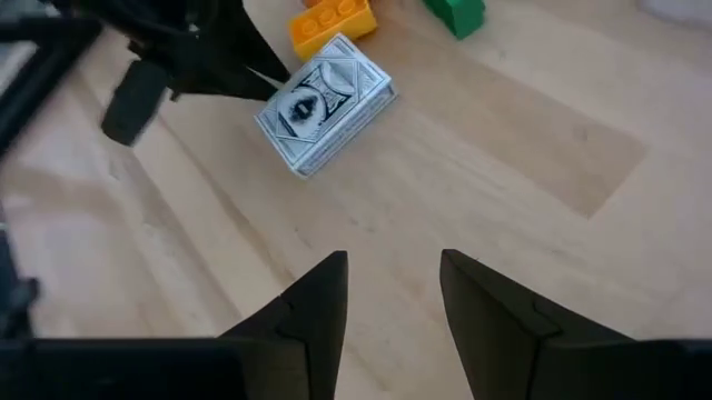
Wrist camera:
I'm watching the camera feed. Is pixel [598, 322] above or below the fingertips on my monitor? Below
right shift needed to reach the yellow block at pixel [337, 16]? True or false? False
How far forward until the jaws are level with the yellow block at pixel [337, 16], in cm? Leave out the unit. 20.0
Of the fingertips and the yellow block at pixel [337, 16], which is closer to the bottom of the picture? The fingertips
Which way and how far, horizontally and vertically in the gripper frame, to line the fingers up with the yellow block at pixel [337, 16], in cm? left: 2.6 / up: 9.2
